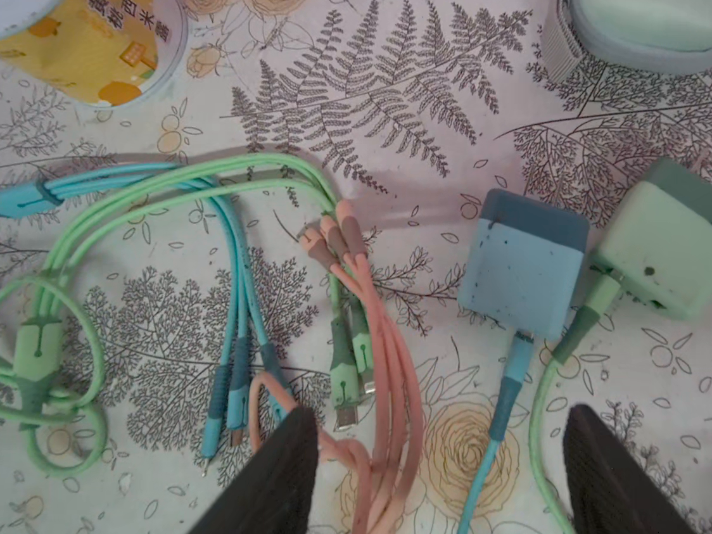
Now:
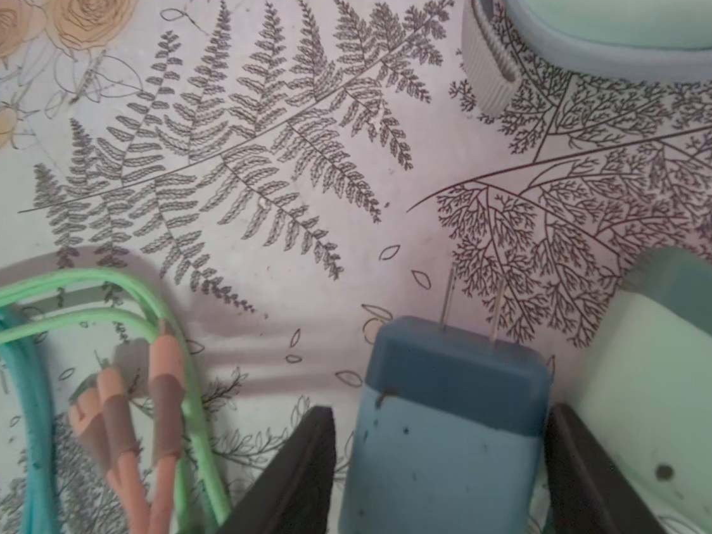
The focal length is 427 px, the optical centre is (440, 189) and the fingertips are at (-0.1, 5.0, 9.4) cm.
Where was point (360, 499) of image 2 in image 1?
[476, 277]
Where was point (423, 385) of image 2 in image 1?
[517, 218]
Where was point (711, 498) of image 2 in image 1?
[673, 284]
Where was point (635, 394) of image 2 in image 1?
[636, 233]
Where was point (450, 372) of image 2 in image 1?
[531, 213]
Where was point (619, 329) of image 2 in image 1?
[628, 202]
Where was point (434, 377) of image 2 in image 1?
[522, 215]
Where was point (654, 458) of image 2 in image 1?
[644, 264]
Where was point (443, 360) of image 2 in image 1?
[529, 206]
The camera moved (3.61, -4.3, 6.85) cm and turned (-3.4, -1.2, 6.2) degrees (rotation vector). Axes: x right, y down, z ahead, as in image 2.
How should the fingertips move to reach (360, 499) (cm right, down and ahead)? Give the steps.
Match in image 1: (476, 277)
Lens distortion: small
Corrected for the turn = (476, 277) rotated by (3.4, 1.2, -6.2) degrees = (492, 246)
Disparity in y = 246 − 499 = -253 px
Pixels from centre = 246 − 189 = 57 px
Depth = (focal length × move down − pixels from centre × move ahead) / disparity = (427 × (-4.3) − 57 × 6.85) / (-253) = (-1836.1 − 390.45) / (-253) = -2226.55 / (-253) = 8.8 cm
Right of the camera ≈ -1.7 cm
Down from the camera ≈ 6.0 cm
Offset = (right, down, depth) − fingertips = (-1.7, 6.0, 8.8) − (-0.1, 5.0, 9.4) = (-1.6, 1.0, -0.6) cm
Between the fingers? yes
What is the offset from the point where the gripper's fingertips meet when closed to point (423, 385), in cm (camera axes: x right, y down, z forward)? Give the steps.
Match in image 1: (517, 218)
Lens distortion: small
Corrected for the turn = (517, 218) rotated by (3.4, 1.2, -6.2) degrees = (527, 184)
Disparity in y = 184 − 385 = -201 px
Pixels from centre = 184 − 189 = -5 px
Depth = (focal length × move down − pixels from centre × move ahead) / disparity = (427 × (-4.3) − (-5) × 6.85) / (-201) = (-1836.1 − (-34.25)) / (-201) = -1801.85 / (-201) = 9.0 cm
Right of the camera ≈ -0.4 cm
Down from the camera ≈ 3.9 cm
Offset = (right, down, depth) − fingertips = (-0.4, 3.9, 9.0) − (-0.1, 5.0, 9.4) = (-0.3, -1.1, -0.4) cm
Between the fingers? maybe
